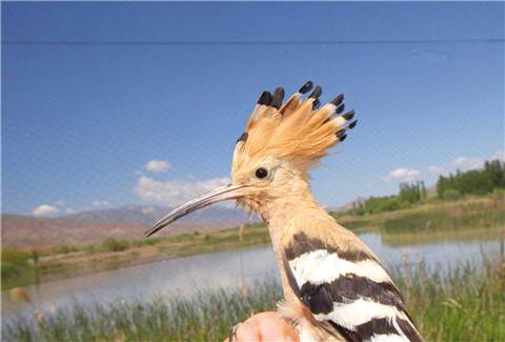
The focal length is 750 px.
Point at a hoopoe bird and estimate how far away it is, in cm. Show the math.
Pixel: (304, 226)
Opposite edges: (258, 100), (361, 340)
Apparent size = √((361 - 258)² + (340 - 100)²) = 261 px
Real size ≈ 13.0 cm
Depth = focal length × real size / apparent size = 750 × 13.0 / 261 = 37.4 cm
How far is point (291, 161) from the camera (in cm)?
40.2
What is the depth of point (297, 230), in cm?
37.3
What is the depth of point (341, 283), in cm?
35.0
